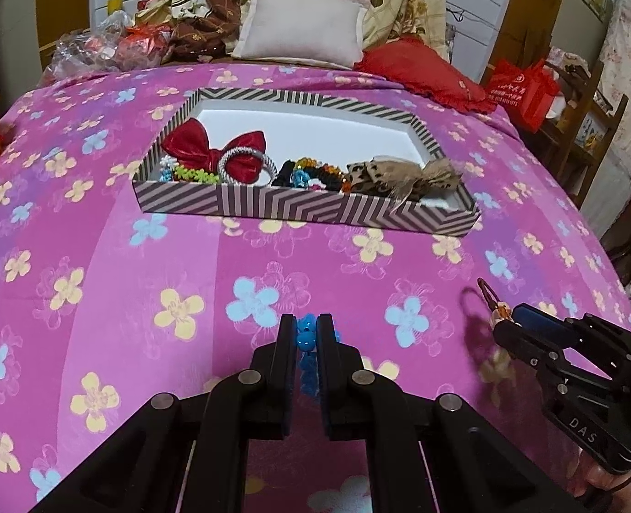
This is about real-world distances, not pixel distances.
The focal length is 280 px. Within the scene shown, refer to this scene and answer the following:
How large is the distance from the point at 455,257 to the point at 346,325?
0.457ft

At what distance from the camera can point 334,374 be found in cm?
8.1

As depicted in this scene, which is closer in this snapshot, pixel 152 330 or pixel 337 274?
pixel 152 330

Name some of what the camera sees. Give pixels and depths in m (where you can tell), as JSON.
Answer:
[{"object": "striped tray", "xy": [308, 210], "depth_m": 0.233}, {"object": "red pillow", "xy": [417, 72], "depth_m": 0.601}, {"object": "brown bow", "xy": [403, 175], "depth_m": 0.243}, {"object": "white cushion", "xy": [303, 31], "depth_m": 0.658}, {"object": "blue bead bracelet", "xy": [306, 341]}, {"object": "red bow", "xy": [211, 150], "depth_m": 0.257}]

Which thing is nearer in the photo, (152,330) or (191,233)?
(152,330)

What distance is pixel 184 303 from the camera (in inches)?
7.10

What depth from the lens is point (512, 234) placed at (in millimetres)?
302

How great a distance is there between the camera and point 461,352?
0.19m

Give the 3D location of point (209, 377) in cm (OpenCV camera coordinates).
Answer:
(-6.5, 7.5, 15.4)

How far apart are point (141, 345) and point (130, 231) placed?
0.11 m

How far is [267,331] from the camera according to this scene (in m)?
0.18

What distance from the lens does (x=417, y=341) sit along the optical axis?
193 millimetres

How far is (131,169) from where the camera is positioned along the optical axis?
0.838 ft

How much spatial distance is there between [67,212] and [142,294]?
152 millimetres

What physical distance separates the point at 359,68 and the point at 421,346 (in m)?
0.81

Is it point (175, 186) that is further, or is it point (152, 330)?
point (175, 186)

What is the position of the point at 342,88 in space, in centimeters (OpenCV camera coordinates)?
(5.6, -33.4, 48.9)

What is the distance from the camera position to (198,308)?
18.1cm
